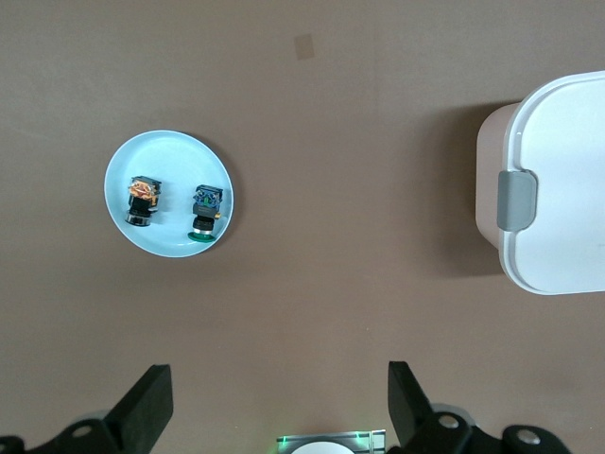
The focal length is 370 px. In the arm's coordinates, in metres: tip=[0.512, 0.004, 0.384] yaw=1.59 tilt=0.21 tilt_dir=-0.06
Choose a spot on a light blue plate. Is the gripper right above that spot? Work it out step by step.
Light blue plate: pixel (173, 158)
Spot straight below the gripper: (302, 195)
Gap right in the picture: about -0.184 m
Gap up in the picture: about 0.057 m
Picture right, in the arm's axes = (cos(yaw), sin(yaw)) = (cos(1.59), sin(1.59)) = (-0.019, 1.000)
Picture up, in the arm's axes = (-sin(yaw), cos(yaw)) = (-1.000, -0.019)
Move = gap right * picture right + gap up * picture up = -0.184 * (-0.019, 1.000) + 0.057 * (-1.000, -0.019) = (-0.054, -0.185) m
Goal = tip + move = (0.512, 0.004) + (-0.054, -0.185) = (0.458, -0.181) m
Distance to move = sqrt((-0.054)^2 + (-0.185)^2) = 0.193 m
Lined up (within 0.02 m)? 0.193 >= 0.02, so no
